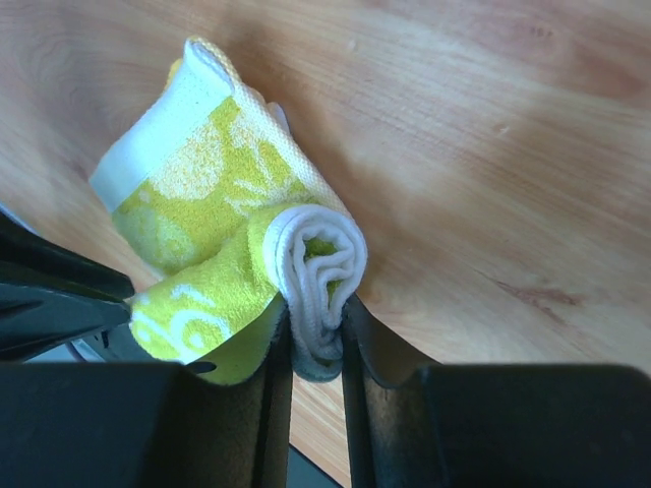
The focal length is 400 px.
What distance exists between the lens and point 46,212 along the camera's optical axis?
31.6cm

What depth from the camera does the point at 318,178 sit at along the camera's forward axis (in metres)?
0.14

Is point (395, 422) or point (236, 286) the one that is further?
point (236, 286)

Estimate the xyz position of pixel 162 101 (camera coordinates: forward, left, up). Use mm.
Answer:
(149, 61, 54)

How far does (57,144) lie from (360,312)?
239 millimetres

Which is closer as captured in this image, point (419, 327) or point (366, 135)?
point (366, 135)

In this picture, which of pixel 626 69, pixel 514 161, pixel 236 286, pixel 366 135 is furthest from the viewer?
pixel 236 286

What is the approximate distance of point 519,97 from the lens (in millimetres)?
98

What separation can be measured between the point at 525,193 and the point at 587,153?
0.02 metres

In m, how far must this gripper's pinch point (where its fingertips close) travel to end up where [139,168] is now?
0.10

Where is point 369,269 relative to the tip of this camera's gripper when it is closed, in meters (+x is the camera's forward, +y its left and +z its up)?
(0.003, -0.020, 0.010)

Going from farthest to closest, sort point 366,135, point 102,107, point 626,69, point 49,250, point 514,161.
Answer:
point 102,107, point 49,250, point 366,135, point 514,161, point 626,69

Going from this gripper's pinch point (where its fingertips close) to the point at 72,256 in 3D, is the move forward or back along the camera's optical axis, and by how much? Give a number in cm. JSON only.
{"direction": "forward", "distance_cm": 3.0}

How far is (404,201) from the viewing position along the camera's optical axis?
130mm

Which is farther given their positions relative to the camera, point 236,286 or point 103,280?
point 103,280

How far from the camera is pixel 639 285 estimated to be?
0.336 feet

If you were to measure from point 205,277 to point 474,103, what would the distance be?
113 millimetres

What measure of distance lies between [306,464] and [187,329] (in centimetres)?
15.5

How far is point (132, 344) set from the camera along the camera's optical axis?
33.1 cm

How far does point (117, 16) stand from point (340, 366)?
16.7cm

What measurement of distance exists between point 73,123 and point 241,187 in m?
0.14

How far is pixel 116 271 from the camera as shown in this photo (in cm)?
19.2

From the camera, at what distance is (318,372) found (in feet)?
0.43

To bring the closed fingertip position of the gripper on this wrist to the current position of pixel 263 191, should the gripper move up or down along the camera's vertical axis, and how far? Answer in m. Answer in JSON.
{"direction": "up", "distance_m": 0.039}

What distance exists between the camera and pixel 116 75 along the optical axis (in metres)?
0.18

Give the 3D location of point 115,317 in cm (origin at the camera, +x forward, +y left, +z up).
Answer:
(17.9, 9.4, -3.5)

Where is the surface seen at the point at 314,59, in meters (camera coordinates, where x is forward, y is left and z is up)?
(0.123, 0.002, 0.058)
